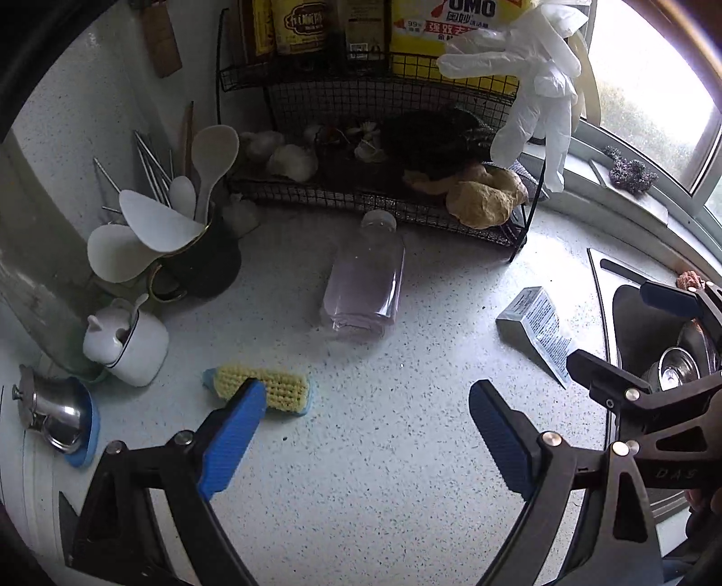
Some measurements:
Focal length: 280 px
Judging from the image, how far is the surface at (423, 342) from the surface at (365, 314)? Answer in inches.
2.5 in
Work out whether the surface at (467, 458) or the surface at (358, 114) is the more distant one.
the surface at (358, 114)
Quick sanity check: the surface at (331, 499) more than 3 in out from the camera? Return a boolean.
true
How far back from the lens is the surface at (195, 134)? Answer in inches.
8.8 in
